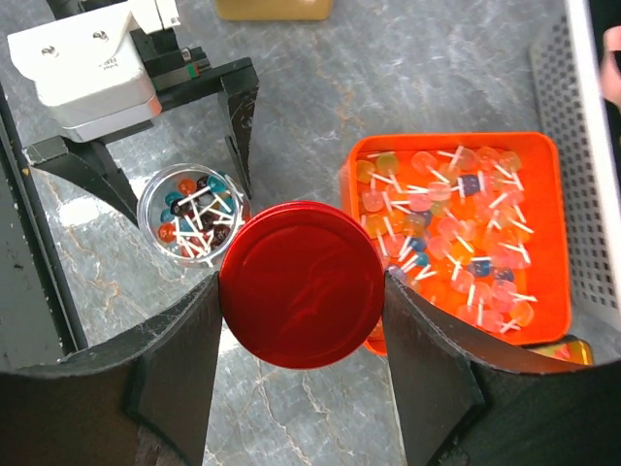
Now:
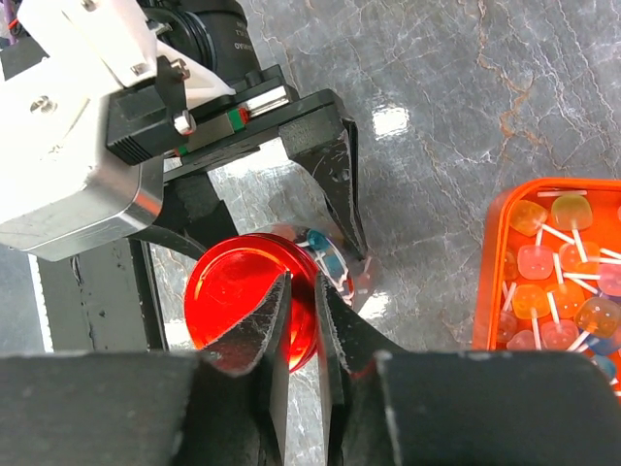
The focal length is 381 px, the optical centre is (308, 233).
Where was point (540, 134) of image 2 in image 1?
[362, 119]
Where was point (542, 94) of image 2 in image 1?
[359, 94]
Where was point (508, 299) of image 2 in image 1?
[363, 226]
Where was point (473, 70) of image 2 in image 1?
[315, 79]
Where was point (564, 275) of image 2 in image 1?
[391, 204]
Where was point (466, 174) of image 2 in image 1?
[322, 147]
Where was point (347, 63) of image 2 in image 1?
hidden
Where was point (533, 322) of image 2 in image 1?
[379, 239]
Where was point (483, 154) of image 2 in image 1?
[331, 134]
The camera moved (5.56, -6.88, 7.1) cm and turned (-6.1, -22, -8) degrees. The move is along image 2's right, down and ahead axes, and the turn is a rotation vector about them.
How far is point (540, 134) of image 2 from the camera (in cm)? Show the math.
Same point in image 1: (362, 119)
Lens distortion: small
With the camera's turn undone = (362, 119) rotated by (6.1, 22, 8) degrees = (558, 73)
Parallax in y = 73 − 134 = -61 px
Pixels from centre = 73 − 233 = -160 px
Depth = (focal length × move down − pixels from centre × move ahead) / parallax = (381 × (-6.88) − (-160) × 7.1) / (-61) = (-2621.28 − (-1136)) / (-61) = -1485.28 / (-61) = 24.3 cm
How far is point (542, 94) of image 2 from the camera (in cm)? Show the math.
Same point in image 1: (359, 94)
Lens distortion: small
With the camera's turn undone = (359, 94) rotated by (6.1, 22, 8) degrees = (559, 41)
Parallax in y = 41 − 94 = -53 px
Pixels from centre = 41 − 233 = -192 px
Depth = (focal length × move down − pixels from centre × move ahead) / parallax = (381 × (-6.88) − (-192) × 7.1) / (-53) = (-2621.28 − (-1363.2)) / (-53) = -1258.08 / (-53) = 23.7 cm
